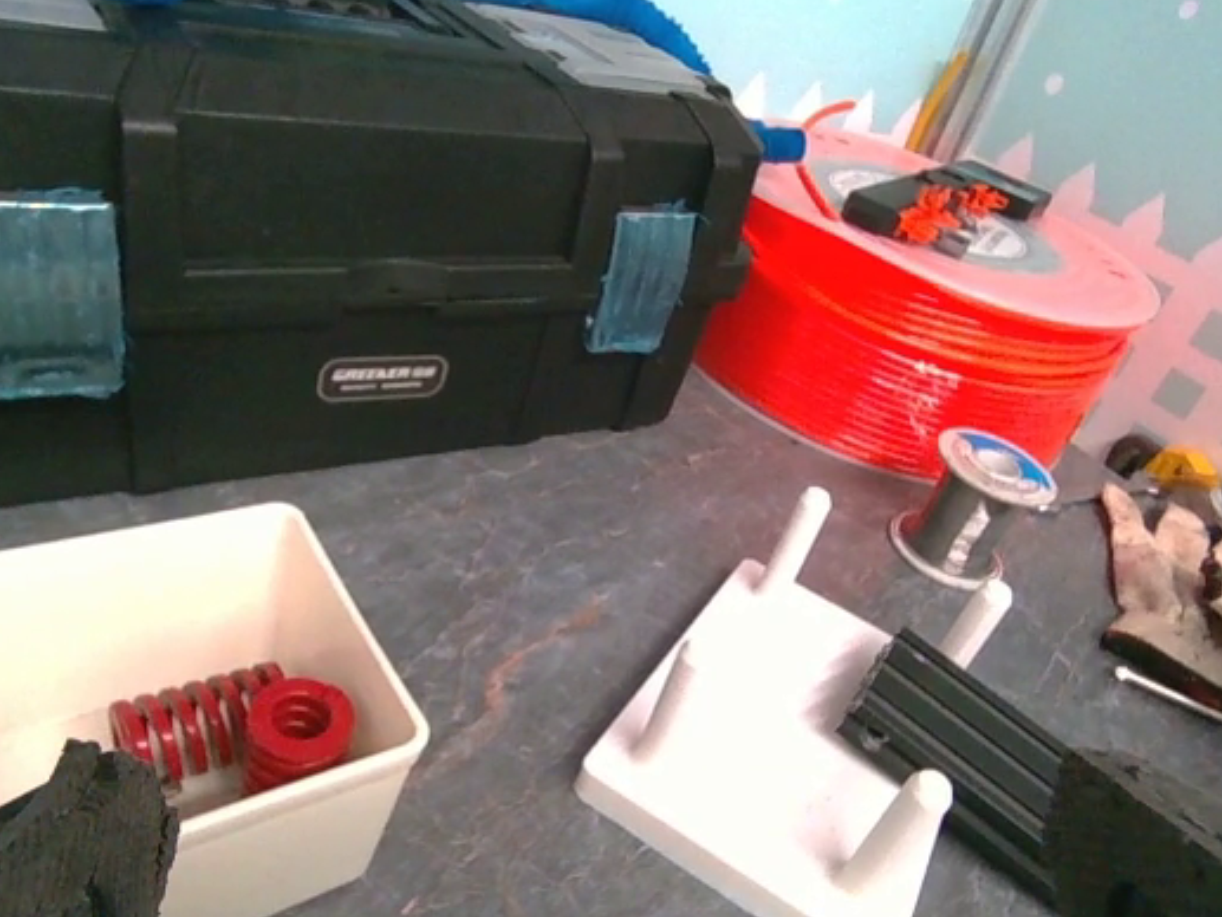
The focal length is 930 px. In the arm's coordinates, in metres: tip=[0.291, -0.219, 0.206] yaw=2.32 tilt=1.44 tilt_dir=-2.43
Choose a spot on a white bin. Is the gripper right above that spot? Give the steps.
White bin: at (22, 639)
Spot straight below the gripper: below the picture
Offset right in the picture ≈ -0.156 m
Offset up in the picture ≈ 0.151 m
Picture right, in the arm's axes = (cos(yaw), sin(yaw)) = (cos(2.32), sin(2.32)) = (-0.681, 0.732)
Picture up, in the arm's axes = (-sin(yaw), cos(yaw)) = (-0.732, -0.681)
Move = offset right × picture right + offset up × picture up = -0.156 × (-0.681, 0.732) + 0.151 × (-0.732, -0.681) = (-0.004, -0.217) m
Goal = tip + move = (0.291, -0.219) + (-0.004, -0.217) = (0.287, -0.436) m
Distance to move = √((-0.004)² + (-0.217)²) = 0.217 m
Lined up (within 0.02 m)? 0.217 ≥ 0.02, so no
